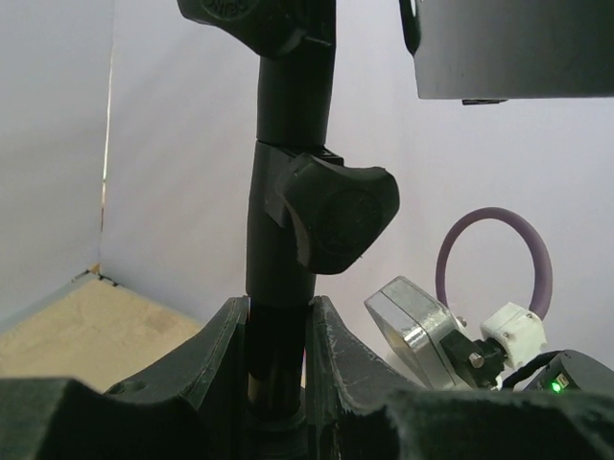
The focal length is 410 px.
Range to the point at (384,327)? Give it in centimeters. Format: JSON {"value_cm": 18.8}
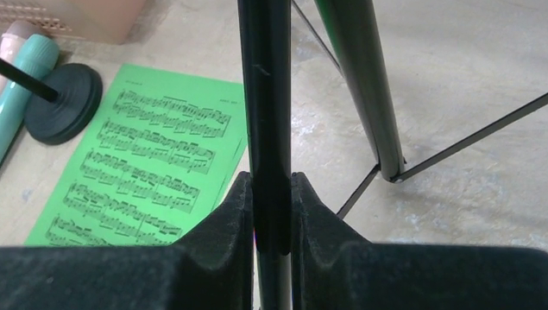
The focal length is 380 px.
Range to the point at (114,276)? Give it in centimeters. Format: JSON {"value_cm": 3.3}
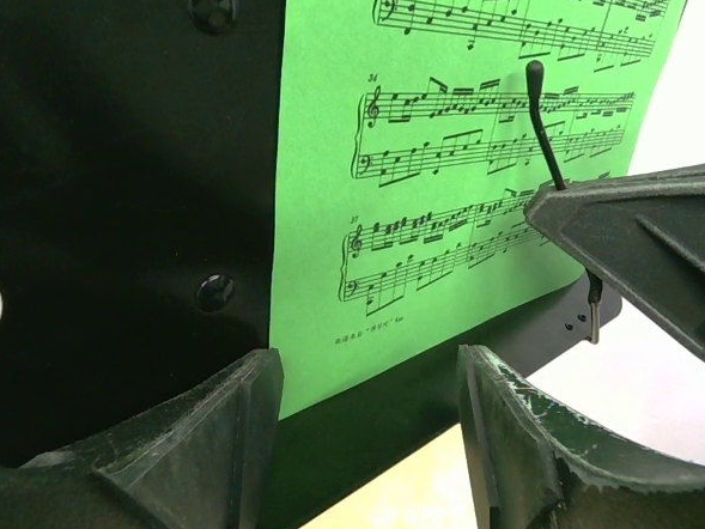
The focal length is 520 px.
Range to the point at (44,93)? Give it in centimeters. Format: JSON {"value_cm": 9.3}
